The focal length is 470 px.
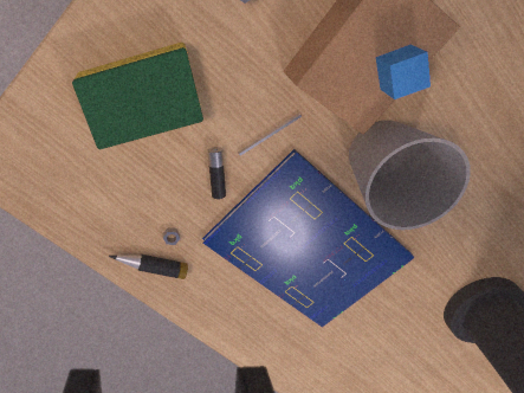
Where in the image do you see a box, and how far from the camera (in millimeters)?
(364, 37), 384 millimeters

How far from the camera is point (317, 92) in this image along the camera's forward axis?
0.397 m

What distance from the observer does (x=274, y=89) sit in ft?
1.436

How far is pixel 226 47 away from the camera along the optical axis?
411 mm

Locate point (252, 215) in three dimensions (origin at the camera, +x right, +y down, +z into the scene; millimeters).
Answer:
(-11, 20, 487)

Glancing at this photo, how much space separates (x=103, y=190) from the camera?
0.450 metres

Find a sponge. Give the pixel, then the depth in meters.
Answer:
(139, 96), 0.386 meters

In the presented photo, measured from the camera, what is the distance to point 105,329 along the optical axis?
139.9 centimetres

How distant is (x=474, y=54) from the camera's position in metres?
0.461

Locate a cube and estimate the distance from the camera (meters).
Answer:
(403, 71), 0.375 meters

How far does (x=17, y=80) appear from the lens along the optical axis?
0.385 m

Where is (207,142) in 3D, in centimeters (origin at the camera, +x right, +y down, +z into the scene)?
(-5.3, -5.1, 44.9)

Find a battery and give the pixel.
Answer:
(216, 172)

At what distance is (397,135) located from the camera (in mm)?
423
